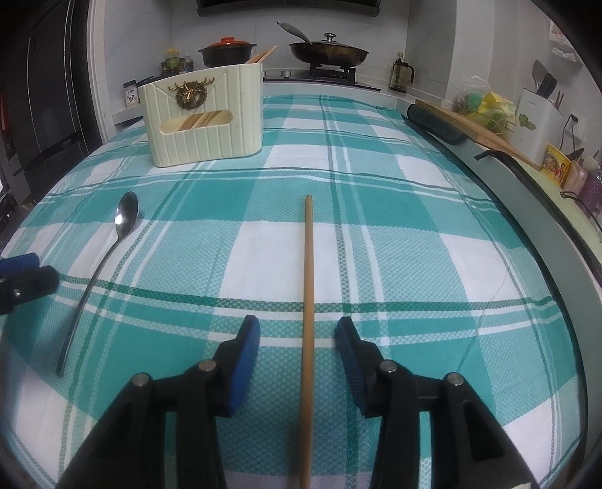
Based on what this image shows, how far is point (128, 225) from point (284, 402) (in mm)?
191

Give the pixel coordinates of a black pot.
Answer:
[228,53]

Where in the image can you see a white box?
(534, 120)

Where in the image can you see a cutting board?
(474,124)

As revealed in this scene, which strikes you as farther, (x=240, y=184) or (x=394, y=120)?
(x=394, y=120)

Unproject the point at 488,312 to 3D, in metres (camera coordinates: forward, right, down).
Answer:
(0.128, 0.146, 0.039)

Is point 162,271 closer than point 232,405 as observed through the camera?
No

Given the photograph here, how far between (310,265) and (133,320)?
4.92 inches

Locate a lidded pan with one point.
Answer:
(327,51)

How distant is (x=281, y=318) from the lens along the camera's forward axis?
0.129 m

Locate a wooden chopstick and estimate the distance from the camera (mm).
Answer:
(309, 301), 136 mm

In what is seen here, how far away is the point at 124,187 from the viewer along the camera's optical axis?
0.230 meters

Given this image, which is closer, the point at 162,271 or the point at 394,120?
the point at 162,271

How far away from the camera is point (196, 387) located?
0.063m

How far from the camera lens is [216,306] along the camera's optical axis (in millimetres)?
131

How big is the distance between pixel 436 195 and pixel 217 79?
11.23 inches

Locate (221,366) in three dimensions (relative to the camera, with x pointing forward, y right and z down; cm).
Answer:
(7.6, -2.8, 3.9)

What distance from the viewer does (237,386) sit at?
73 mm

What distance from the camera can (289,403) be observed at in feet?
0.318

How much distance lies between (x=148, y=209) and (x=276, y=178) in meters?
0.138

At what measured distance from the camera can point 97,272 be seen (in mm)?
138

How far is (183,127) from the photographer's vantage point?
22.5 centimetres
